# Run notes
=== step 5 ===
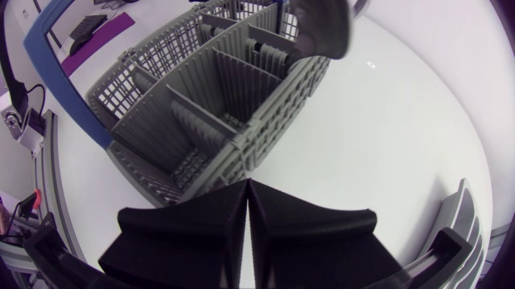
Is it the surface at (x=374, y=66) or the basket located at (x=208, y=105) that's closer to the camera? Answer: the basket located at (x=208, y=105)
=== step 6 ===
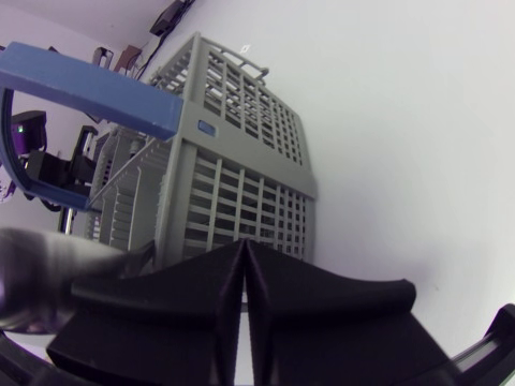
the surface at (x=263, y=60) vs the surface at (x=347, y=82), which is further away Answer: the surface at (x=263, y=60)
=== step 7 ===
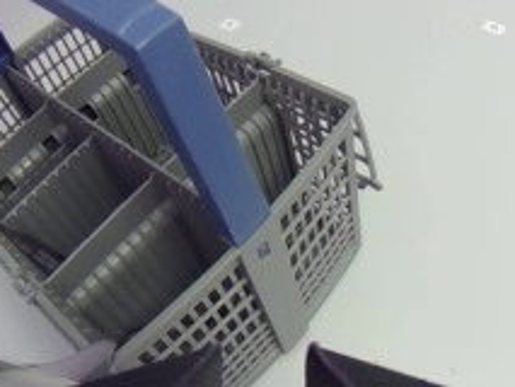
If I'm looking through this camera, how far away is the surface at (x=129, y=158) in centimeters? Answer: 25.8cm
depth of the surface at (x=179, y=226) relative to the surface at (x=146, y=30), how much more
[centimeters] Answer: 11.6cm
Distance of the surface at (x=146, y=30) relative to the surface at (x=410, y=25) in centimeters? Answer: 35.0cm
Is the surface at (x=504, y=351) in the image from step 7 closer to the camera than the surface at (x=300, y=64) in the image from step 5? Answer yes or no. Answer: no
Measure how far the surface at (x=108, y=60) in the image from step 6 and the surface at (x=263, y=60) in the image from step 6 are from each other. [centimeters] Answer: 132.3cm
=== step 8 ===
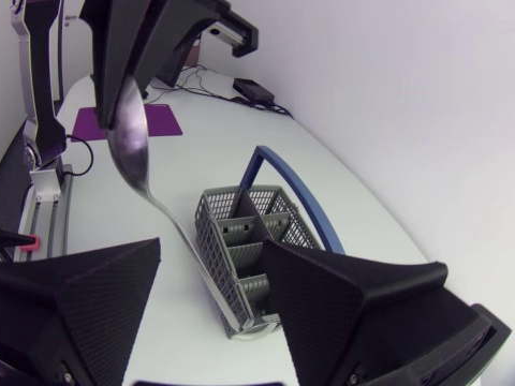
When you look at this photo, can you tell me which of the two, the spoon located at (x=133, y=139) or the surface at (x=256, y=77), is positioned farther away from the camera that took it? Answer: the surface at (x=256, y=77)
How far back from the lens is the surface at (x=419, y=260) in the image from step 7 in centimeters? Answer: 31.0cm
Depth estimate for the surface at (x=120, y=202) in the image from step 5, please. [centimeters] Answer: 18.7cm
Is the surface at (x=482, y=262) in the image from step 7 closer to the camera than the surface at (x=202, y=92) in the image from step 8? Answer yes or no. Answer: yes
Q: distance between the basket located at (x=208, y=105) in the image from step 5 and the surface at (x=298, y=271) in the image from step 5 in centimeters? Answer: 17.2cm
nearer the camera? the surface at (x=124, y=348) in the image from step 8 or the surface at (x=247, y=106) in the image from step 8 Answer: the surface at (x=124, y=348) in the image from step 8
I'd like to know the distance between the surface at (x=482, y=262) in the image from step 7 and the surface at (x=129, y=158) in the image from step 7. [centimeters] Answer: 20.4cm
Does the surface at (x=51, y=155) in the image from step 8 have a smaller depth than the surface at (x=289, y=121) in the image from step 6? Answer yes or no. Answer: no
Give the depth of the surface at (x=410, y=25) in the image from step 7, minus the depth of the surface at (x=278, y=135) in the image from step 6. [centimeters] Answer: 28.0cm
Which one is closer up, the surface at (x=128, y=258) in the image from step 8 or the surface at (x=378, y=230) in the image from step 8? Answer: the surface at (x=128, y=258) in the image from step 8
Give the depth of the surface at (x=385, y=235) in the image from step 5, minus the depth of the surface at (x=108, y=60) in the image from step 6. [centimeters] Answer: -90.6cm
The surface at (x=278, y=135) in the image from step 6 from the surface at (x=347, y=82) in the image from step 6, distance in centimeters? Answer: 8.6cm
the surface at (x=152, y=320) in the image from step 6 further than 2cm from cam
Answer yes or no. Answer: yes
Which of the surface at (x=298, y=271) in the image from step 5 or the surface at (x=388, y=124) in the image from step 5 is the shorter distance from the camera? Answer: the surface at (x=298, y=271) in the image from step 5
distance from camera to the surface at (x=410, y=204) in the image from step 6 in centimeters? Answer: 13.0cm
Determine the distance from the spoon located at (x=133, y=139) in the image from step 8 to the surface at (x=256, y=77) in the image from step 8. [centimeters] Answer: 138.2cm
